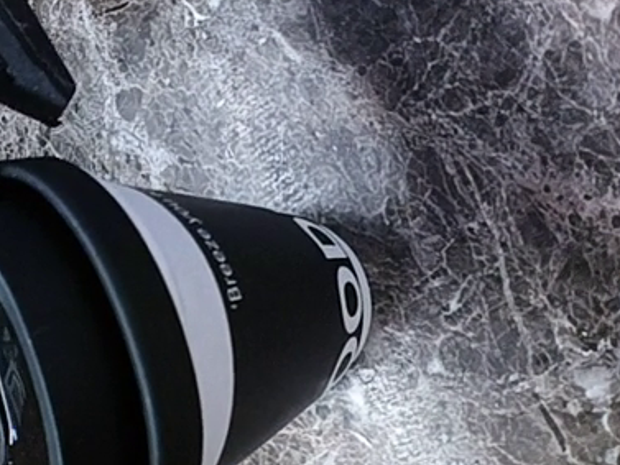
What's the additional depth of the surface at [153, 71] compared with the surface at [234, 229]?
(1) 38 cm (2) 11 cm (3) 6 cm (4) 20 cm
2
What's the additional depth of the surface at [581, 69] compared with the surface at [199, 294]?
(1) 5 cm (2) 11 cm (3) 1 cm (4) 3 cm
1
What's the additional depth of the surface at [150, 127] compared with the surface at [536, 242]?
(1) 5 cm (2) 7 cm
2
I want to know how far the surface at [33, 38] is from the camera.
(1) 11 cm (2) 6 cm (3) 18 cm (4) 31 cm
1
If you measured straight from the surface at [536, 242] to the surface at [33, 38] with a ruler, what would you get?
(1) 7 cm (2) 14 cm
2
Roughly how far is the surface at [153, 71] from the surface at [199, 294] in the actual scene?
(1) 16 cm (2) 23 cm
1
